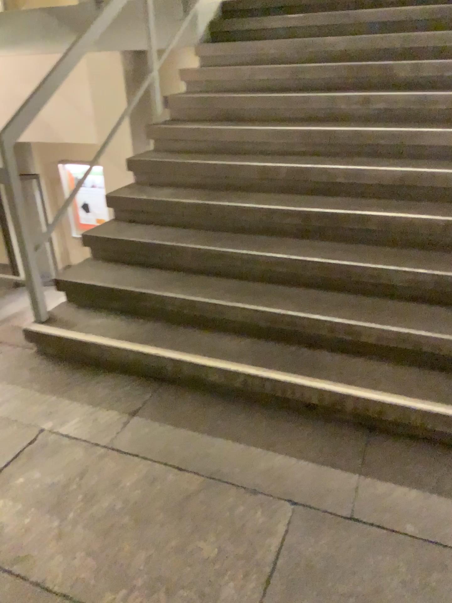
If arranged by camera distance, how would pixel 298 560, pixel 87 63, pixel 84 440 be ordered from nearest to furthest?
pixel 298 560 → pixel 84 440 → pixel 87 63

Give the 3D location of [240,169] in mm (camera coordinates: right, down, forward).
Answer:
(92, -760, 3006)

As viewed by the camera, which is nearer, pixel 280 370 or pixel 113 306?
pixel 280 370

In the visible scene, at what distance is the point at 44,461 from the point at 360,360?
136 cm

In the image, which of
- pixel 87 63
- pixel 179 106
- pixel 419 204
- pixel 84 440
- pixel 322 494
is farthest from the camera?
pixel 87 63

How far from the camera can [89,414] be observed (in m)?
2.16

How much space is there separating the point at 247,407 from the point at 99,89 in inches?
138

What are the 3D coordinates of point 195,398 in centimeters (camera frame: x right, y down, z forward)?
(-13, 47, 223)

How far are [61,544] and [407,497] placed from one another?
116 centimetres

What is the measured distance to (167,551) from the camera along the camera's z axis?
5.07ft

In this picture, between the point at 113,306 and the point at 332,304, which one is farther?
the point at 113,306

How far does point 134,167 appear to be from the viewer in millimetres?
3234

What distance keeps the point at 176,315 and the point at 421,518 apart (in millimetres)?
1444

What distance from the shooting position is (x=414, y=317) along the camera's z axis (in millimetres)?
2166

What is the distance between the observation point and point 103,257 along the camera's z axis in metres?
2.92

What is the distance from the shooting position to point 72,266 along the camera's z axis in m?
2.78

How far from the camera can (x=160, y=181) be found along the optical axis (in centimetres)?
317

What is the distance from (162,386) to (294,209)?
1.18 meters

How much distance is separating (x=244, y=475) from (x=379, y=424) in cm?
60

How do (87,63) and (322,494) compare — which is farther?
(87,63)

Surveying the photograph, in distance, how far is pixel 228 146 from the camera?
3230mm

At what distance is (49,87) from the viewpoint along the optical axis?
2430mm

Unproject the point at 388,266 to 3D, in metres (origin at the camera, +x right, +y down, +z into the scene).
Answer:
(0.77, -0.14, 2.33)
